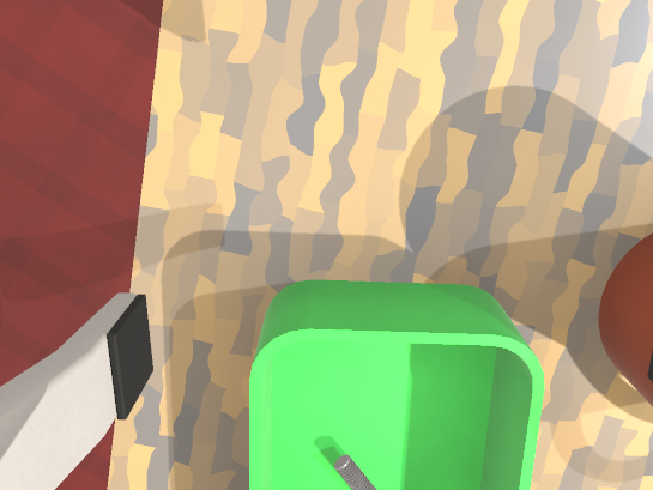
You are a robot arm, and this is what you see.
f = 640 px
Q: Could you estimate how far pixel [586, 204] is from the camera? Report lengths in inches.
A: It's about 9.5 inches away.
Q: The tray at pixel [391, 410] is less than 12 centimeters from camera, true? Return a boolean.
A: false
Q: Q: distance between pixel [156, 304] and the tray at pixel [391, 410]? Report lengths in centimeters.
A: approx 10.4 centimeters
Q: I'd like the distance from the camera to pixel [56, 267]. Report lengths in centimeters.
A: 25.0 centimeters, roughly.
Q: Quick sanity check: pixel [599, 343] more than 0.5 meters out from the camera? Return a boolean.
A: false
